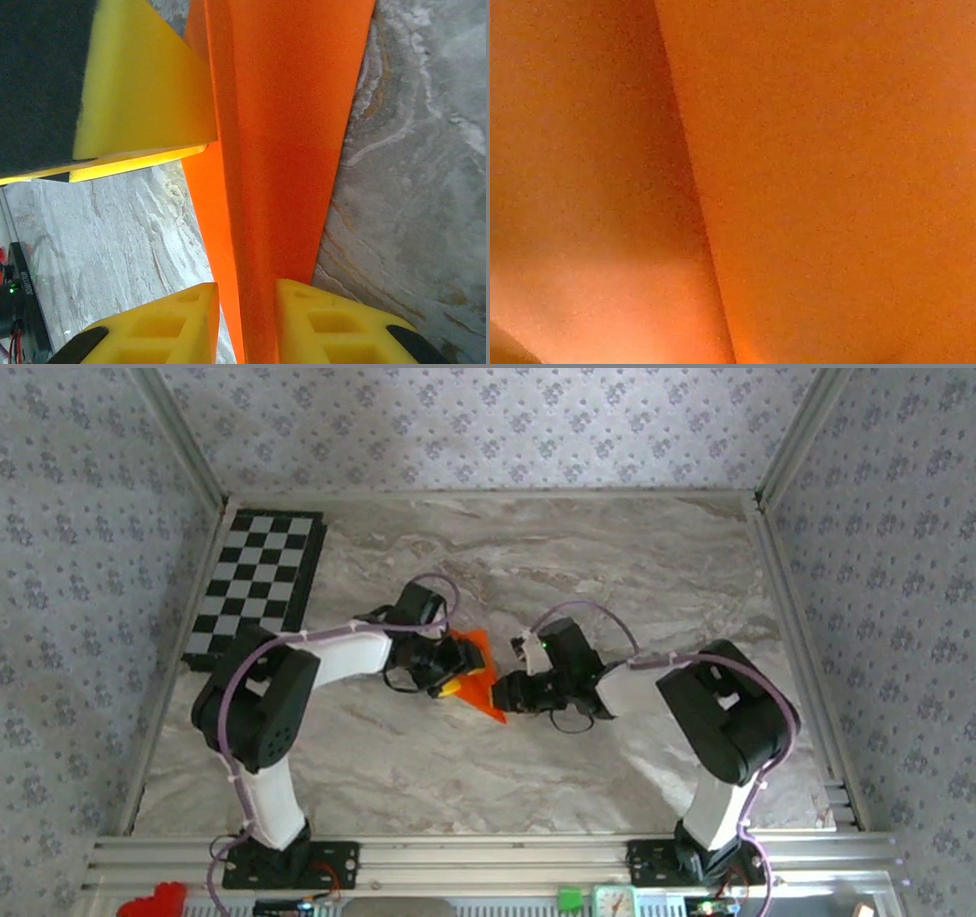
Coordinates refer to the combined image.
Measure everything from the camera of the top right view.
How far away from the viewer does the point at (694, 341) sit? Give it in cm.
10.0 cm
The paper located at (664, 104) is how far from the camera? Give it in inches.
3.1 in
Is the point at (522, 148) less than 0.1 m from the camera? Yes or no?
yes
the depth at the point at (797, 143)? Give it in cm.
8.1 cm
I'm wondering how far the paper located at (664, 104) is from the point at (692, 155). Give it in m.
0.009 m
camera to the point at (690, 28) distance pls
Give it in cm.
7.5 cm
